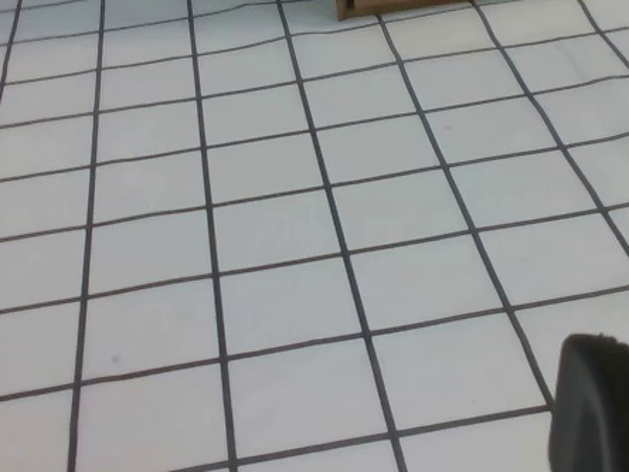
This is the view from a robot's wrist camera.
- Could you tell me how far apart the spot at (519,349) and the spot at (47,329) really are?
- roughly 0.150 meters
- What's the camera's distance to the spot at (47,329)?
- roughly 0.280 meters
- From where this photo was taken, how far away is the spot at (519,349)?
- roughly 0.261 meters
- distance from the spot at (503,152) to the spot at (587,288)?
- roughly 0.072 meters
